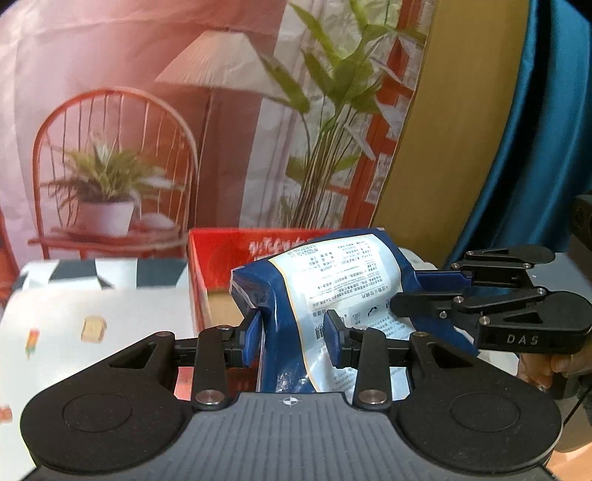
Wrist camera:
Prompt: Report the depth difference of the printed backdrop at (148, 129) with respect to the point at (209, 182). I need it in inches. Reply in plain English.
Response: Just about -4.5 in.

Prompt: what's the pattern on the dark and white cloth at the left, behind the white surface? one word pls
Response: Checkered

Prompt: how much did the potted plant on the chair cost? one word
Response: Unknown

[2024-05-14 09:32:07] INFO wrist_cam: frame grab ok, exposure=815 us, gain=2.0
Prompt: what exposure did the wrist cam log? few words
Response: 815 us

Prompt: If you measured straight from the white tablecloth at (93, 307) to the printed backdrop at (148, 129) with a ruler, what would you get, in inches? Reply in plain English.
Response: ~13.7 in

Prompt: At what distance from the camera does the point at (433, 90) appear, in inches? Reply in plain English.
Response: Estimated at 21.9 in.

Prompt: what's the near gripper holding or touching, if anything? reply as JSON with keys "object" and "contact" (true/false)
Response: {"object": "blue and white plastic packet", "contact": true}

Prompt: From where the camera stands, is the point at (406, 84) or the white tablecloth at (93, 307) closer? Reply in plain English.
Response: The nearer one is the white tablecloth at (93, 307).

